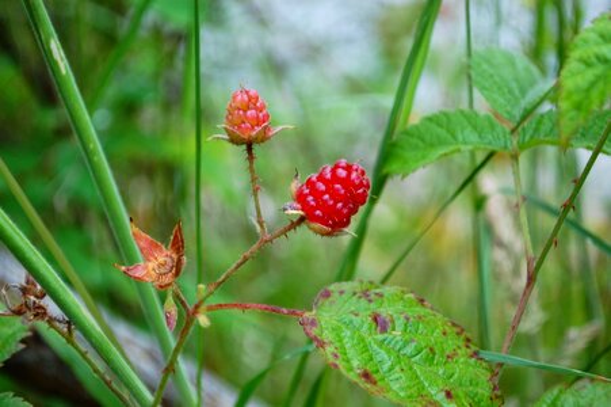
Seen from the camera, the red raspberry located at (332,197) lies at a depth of 9 in.
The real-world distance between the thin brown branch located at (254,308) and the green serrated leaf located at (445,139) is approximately 3 in.
